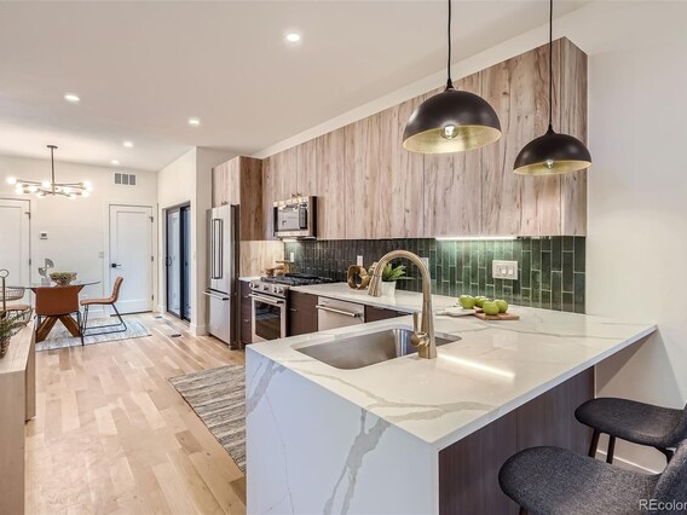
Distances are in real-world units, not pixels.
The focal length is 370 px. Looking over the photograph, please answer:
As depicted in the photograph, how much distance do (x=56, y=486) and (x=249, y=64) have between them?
298 cm

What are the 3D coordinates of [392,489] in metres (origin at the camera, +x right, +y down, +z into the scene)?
(0.12, 0.56, 0.91)

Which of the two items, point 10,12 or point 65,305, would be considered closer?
point 10,12

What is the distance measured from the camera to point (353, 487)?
3.30ft

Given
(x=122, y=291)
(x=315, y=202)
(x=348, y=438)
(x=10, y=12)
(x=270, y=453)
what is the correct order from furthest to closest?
1. (x=122, y=291)
2. (x=315, y=202)
3. (x=10, y=12)
4. (x=270, y=453)
5. (x=348, y=438)

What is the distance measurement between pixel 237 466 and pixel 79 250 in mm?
5887

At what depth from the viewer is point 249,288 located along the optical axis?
4430mm

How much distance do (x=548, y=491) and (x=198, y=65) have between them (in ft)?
10.6

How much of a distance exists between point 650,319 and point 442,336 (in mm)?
1180

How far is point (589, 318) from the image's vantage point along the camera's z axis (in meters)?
2.13

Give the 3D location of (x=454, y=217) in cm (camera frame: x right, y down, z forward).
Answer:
(75, -27, 256)

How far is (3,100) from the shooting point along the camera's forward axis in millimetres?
3484

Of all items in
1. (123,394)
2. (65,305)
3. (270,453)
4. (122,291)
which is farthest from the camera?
(122,291)

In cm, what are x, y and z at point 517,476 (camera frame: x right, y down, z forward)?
(51, 65, 113)

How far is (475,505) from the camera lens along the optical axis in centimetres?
135

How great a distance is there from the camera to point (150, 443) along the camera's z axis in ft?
8.04

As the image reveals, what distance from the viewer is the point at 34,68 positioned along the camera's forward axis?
2.84m

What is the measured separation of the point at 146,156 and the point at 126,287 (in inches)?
100

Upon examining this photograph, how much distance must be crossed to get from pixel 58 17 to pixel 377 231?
257 centimetres

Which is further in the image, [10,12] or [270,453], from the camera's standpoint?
[10,12]

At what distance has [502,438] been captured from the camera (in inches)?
57.6

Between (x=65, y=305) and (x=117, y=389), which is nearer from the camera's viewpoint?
(x=117, y=389)

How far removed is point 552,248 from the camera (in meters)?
2.40
